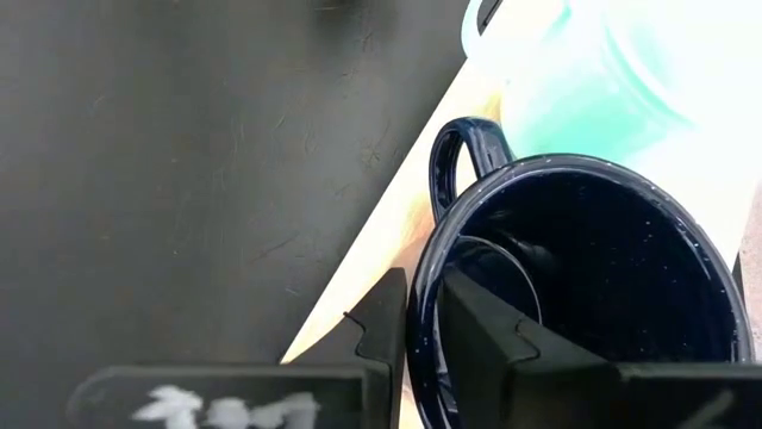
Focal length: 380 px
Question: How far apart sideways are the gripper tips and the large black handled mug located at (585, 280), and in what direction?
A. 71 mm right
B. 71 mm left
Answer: A.

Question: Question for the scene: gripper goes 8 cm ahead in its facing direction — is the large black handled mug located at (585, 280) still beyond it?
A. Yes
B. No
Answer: B.

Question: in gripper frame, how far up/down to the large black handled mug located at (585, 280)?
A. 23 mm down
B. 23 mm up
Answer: A.

